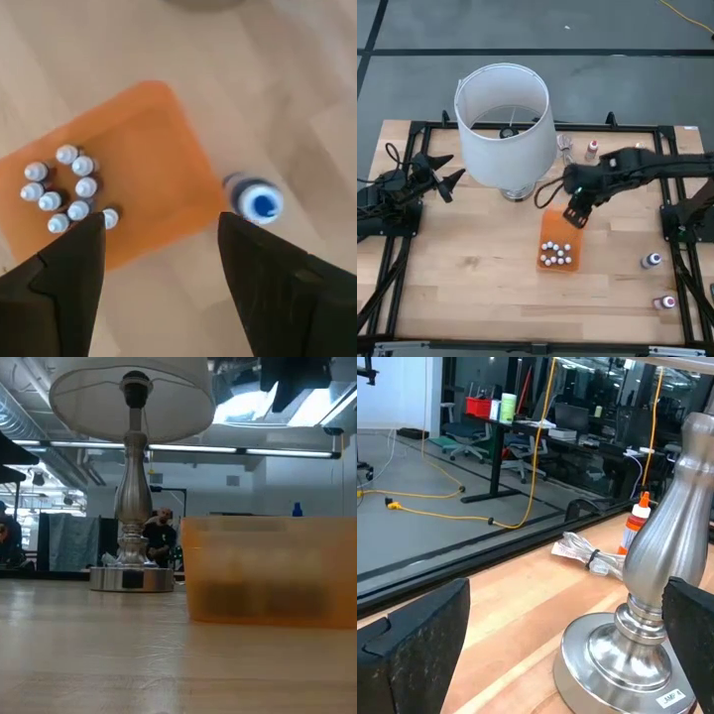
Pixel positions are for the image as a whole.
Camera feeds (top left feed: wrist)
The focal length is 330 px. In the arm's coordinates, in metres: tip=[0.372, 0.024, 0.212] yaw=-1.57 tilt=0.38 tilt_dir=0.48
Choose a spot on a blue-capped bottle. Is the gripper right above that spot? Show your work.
Blue-capped bottle: pixel (259, 200)
Where the gripper would land: (188, 189)
Offset right in the image ≈ 0.051 m
Offset up in the image ≈ -0.001 m
Image right, in the arm's axes = (cos(yaw), sin(yaw)) = (cos(-1.57), sin(-1.57)) = (0.001, -1.000)
Image up, in the arm's axes = (-sin(yaw), cos(yaw)) = (1.000, 0.001)
Move = offset right * image right + offset up * image up = 0.051 * (0.001, -1.000) + (-0.001) * (1.000, 0.001) = (-0.001, -0.051) m
Goal = tip + move = (0.372, 0.024) + (-0.001, -0.051) = (0.371, -0.027) m
Length of the move = sqrt((-0.001)^2 + (-0.051)^2) = 0.051 m
Lined up (within 0.02 m)? 0.051 >= 0.02, so no
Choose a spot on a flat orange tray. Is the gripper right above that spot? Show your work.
Flat orange tray: pixel (148, 165)
Where the gripper would land: (188, 189)
Offset right in the image ≈ -0.040 m
Offset up in the image ≈ 0.024 m
Image right, in the arm's axes = (cos(yaw), sin(yaw)) = (cos(-1.57), sin(-1.57)) = (0.001, -1.000)
Image up, in the arm's axes = (-sin(yaw), cos(yaw)) = (1.000, 0.001)
Move = offset right * image right + offset up * image up = -0.040 * (0.001, -1.000) + 0.024 * (1.000, 0.001) = (0.024, 0.040) m
Goal = tip + move = (0.372, 0.024) + (0.024, 0.040) = (0.396, 0.064) m
Length of the move = sqrt(0.024^2 + 0.040^2) = 0.047 m
Lined up (within 0.02 m)? 0.047 >= 0.02, so no
